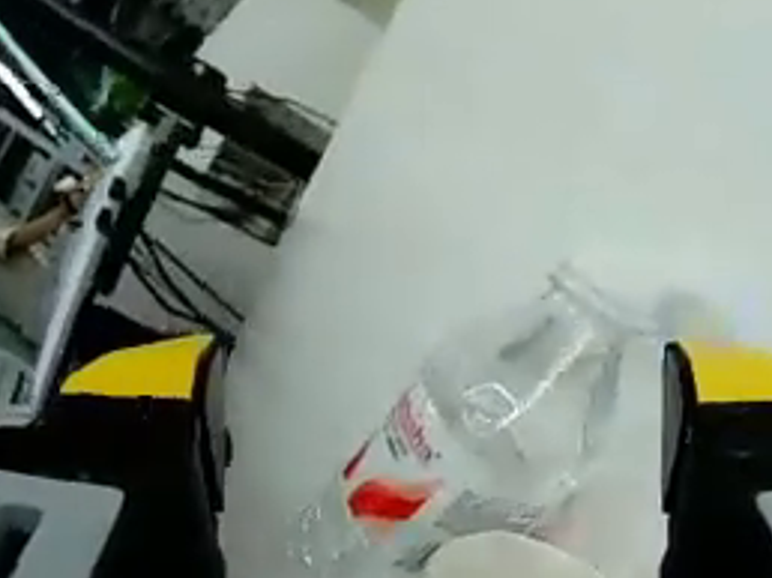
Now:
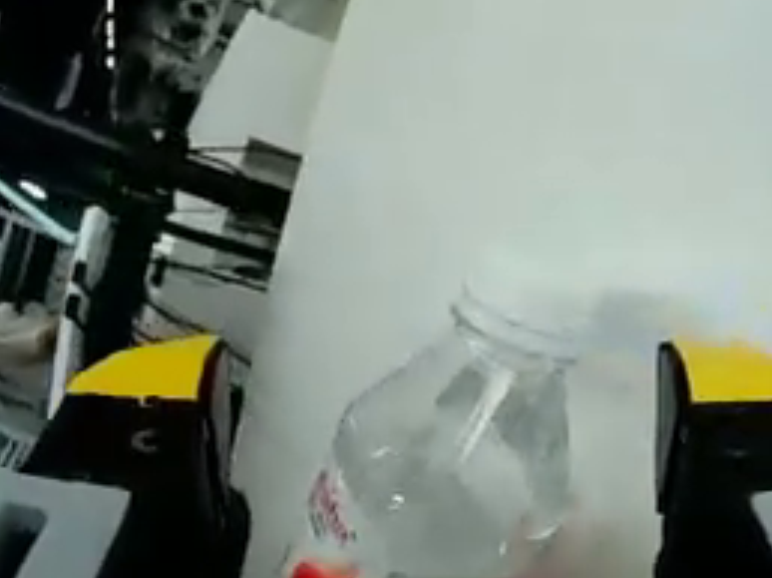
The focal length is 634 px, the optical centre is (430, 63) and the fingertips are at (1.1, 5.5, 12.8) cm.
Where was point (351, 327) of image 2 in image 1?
[377, 290]
